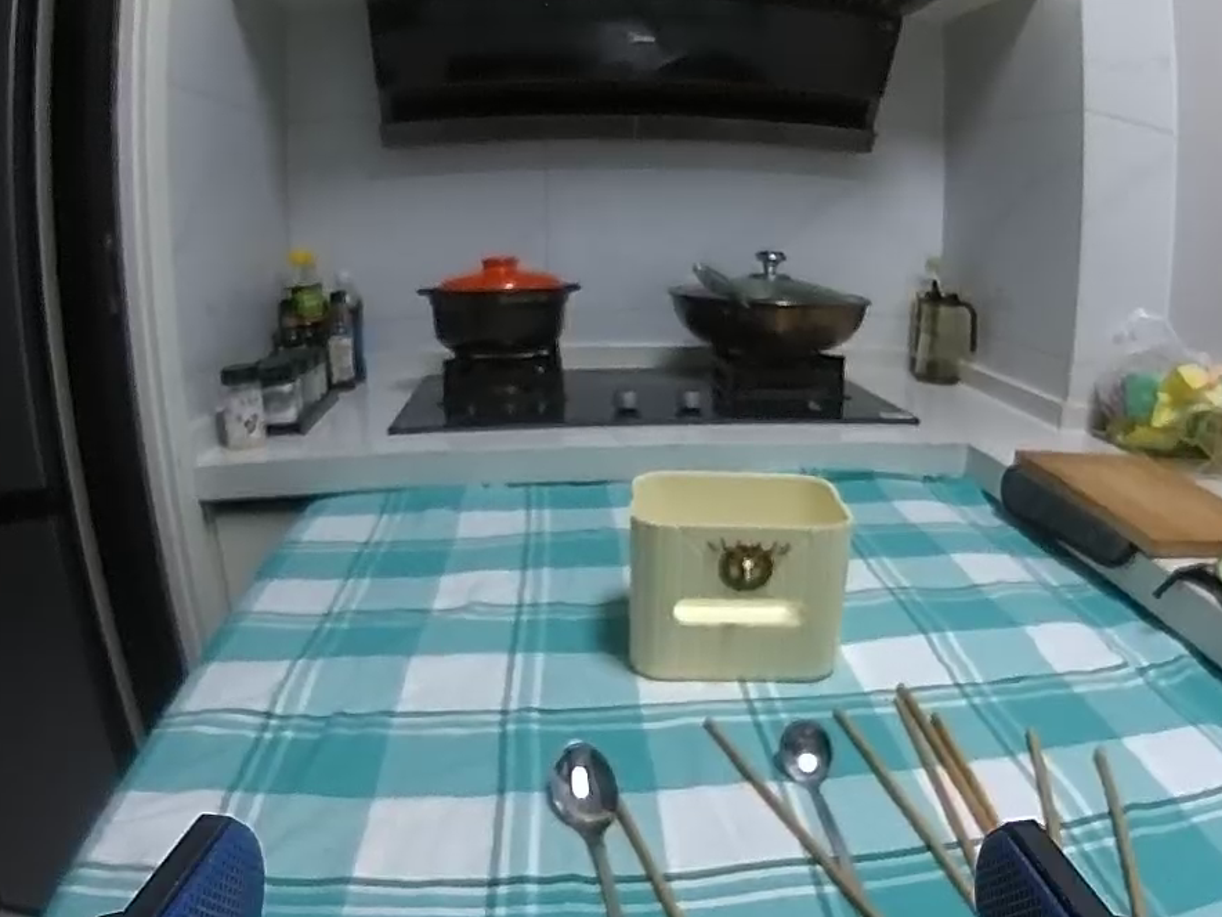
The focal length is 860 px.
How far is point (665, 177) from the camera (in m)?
1.435
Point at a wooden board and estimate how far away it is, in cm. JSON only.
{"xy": [1146, 499], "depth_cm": 79.3}
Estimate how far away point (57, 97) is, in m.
0.726
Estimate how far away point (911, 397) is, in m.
1.351
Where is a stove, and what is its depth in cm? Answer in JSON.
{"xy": [478, 393], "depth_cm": 121.6}
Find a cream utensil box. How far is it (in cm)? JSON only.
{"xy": [740, 562], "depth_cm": 59.1}
